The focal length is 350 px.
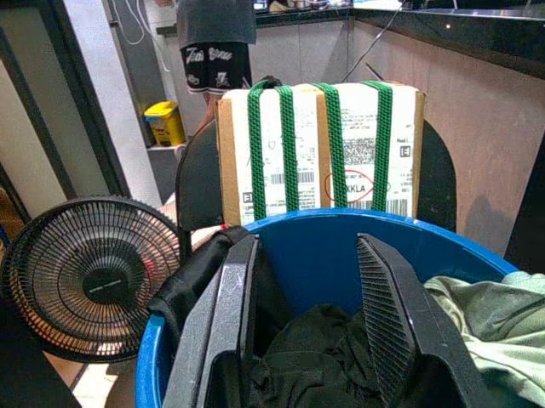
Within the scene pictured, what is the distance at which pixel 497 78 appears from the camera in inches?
19.31

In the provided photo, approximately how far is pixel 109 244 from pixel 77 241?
0.176 feet

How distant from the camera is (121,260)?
0.646 metres

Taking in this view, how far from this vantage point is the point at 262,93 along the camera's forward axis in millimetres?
399

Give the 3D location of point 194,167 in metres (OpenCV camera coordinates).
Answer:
(-0.115, -0.046, 0.517)

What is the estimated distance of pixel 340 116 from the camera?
390 mm

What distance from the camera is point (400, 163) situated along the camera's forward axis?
0.397 meters

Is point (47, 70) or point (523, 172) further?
point (47, 70)

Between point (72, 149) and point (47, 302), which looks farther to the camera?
point (72, 149)

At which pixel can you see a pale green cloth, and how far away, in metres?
[485, 314], 0.272 metres

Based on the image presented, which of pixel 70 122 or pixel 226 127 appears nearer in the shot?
pixel 226 127

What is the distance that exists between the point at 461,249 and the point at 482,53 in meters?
0.367

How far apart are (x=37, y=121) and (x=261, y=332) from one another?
858mm

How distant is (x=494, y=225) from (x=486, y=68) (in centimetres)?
23.7

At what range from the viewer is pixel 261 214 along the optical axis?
0.413 m

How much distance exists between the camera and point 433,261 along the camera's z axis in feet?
1.112

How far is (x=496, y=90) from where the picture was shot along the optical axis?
1.629ft

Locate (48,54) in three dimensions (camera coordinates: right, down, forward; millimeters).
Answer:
(-599, -388, 934)
